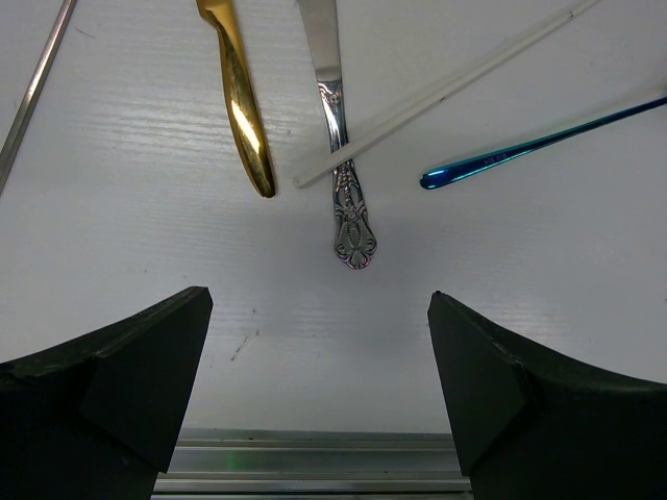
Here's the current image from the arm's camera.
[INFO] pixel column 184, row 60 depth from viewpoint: 23 cm
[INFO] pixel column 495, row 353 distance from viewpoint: 9 cm
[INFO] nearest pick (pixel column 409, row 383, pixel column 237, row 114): pixel column 237, row 114
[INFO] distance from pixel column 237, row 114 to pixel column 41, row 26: 11 cm
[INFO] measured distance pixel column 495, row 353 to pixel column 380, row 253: 17 cm
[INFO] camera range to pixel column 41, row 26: 22 cm
